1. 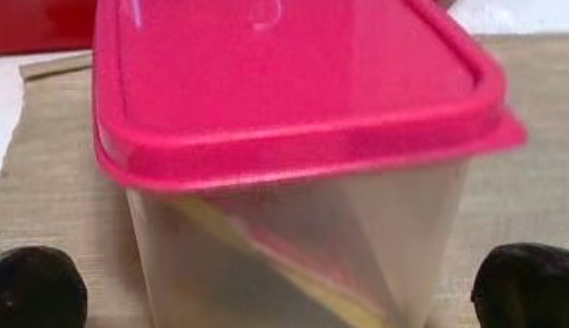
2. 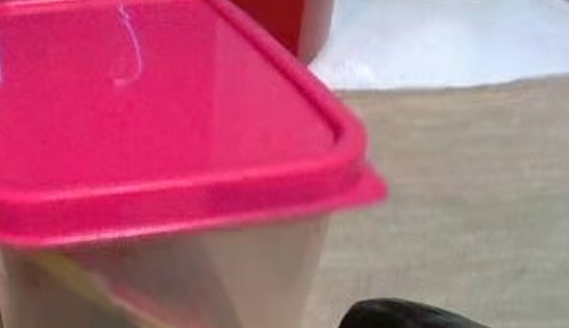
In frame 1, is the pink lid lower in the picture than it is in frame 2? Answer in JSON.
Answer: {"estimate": "no"}
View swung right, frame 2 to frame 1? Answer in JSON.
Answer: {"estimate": "no"}
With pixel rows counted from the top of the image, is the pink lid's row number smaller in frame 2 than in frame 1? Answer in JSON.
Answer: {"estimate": "no"}
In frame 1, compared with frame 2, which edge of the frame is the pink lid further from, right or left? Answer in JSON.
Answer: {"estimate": "left"}
